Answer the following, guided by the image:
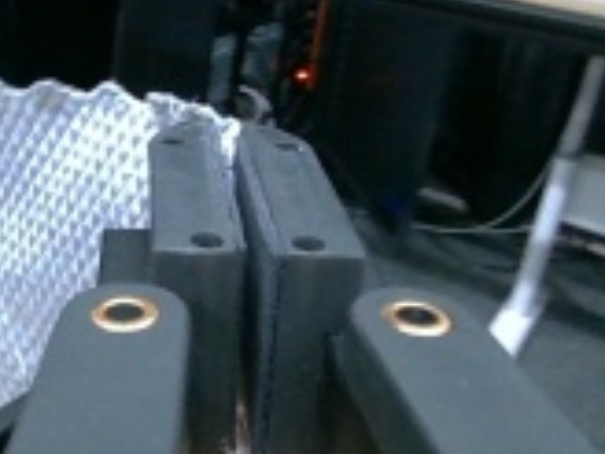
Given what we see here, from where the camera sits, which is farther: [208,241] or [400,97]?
[400,97]

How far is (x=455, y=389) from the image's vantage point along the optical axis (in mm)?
66

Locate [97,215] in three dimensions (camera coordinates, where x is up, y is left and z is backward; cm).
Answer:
(0.2, 3.3, -12.6)

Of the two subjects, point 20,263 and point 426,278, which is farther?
point 426,278

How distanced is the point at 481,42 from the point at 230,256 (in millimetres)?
1993

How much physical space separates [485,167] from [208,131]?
6.620ft

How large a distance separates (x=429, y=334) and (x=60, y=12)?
62.92 inches

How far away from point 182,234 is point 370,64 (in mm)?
1859

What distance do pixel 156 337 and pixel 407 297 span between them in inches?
0.96

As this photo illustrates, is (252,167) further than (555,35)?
No

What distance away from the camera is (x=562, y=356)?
1.705 m

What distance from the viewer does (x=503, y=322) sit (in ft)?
5.607

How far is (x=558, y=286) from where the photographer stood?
76.27 inches

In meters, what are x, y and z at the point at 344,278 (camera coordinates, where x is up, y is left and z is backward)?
(-0.005, -0.004, -0.080)

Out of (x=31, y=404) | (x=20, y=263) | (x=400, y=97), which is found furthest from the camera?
(x=400, y=97)

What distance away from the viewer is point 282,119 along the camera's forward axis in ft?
6.980

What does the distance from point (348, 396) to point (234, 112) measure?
6.140 ft

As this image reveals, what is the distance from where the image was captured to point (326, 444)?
84 mm

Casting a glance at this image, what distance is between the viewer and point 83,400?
5.9cm

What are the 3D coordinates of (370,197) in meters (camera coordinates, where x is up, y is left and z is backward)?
(0.070, -0.146, -1.885)

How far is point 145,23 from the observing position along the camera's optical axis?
1.486m

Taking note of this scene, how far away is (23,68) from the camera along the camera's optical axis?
1.582 meters

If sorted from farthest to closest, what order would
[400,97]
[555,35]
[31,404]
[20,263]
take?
[400,97]
[555,35]
[20,263]
[31,404]
